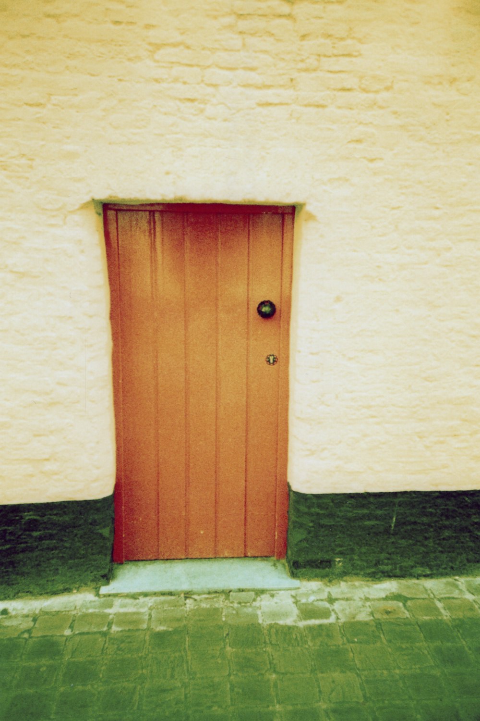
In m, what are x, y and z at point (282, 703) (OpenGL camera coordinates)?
(0.20, -1.62, -2.18)

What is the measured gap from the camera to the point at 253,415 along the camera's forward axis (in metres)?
3.00

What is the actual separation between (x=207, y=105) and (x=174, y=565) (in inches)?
111

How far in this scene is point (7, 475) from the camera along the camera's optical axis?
2.71 metres

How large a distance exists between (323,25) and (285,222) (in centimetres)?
100

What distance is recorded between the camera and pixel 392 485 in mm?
2961

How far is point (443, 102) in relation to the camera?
2.54 metres

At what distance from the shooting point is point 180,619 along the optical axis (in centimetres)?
266

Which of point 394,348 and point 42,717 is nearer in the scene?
point 42,717

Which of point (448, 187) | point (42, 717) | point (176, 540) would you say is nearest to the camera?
point (42, 717)

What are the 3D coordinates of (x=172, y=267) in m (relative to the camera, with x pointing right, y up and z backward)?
(-0.41, 0.56, -2.79)

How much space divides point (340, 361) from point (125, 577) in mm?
1942

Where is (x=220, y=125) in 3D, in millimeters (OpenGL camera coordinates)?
(-104, 1258, -2473)

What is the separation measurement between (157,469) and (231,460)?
1.60ft

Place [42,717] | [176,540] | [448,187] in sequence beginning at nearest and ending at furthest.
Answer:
1. [42,717]
2. [448,187]
3. [176,540]

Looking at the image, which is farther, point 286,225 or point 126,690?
point 286,225

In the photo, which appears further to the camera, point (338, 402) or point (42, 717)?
point (338, 402)

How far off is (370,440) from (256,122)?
77.4 inches

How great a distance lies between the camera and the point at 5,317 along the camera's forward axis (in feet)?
8.36

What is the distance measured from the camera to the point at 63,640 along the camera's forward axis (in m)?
2.50

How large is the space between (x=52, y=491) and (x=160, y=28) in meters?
2.62

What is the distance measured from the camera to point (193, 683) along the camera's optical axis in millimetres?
2270

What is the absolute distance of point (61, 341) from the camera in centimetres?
261
